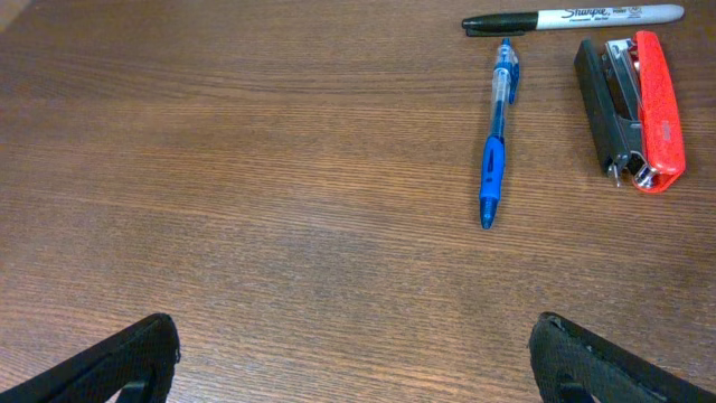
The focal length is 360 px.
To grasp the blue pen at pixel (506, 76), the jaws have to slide right.
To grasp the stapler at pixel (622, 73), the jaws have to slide right.
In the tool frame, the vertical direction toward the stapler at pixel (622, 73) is up.
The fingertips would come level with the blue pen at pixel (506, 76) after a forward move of 17.4 cm.
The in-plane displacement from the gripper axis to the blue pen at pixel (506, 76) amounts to 9.5 cm to the right and 4.3 cm up.
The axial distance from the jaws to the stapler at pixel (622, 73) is 14.7 cm.
